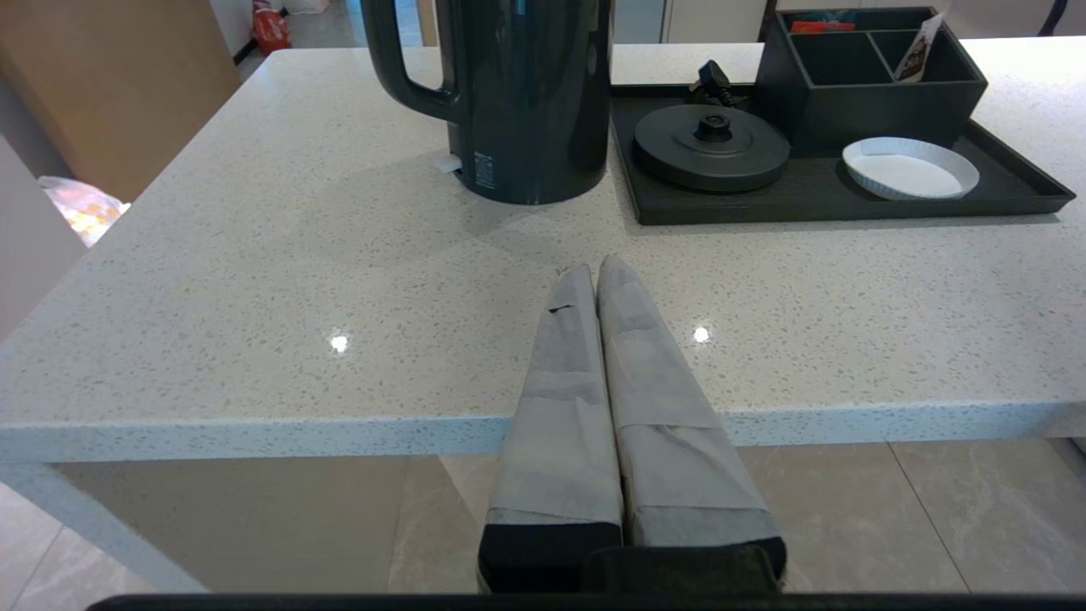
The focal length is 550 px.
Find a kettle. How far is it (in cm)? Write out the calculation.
Location: (526, 92)
Edge pixels: (398, 102), (608, 102)
Apparent size = 608 - 398 = 210 px
Actual size ≈ 16.7 cm
Distance from the camera = focal length * actual size / apparent size = 550 * 16.7 / 210 = 43.7 cm
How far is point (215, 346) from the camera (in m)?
0.353
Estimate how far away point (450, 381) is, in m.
0.331
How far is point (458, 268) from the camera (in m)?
0.405
